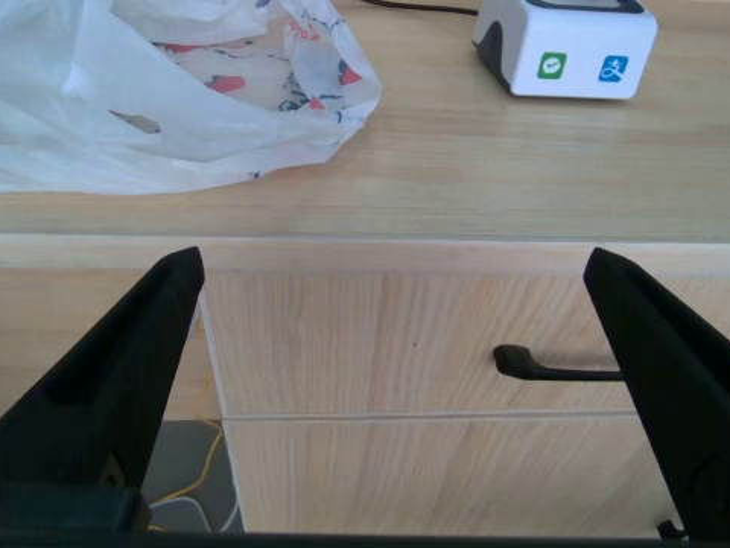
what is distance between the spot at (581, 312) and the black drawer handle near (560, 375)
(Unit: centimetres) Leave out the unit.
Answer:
3.9
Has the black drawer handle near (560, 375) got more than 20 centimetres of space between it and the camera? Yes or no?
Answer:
Yes.
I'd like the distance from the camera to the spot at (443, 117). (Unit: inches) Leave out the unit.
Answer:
12.4
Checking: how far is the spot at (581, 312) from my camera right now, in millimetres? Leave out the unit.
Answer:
266
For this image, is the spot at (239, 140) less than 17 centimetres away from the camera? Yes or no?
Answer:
No.
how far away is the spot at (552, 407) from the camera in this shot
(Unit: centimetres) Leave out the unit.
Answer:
33.1
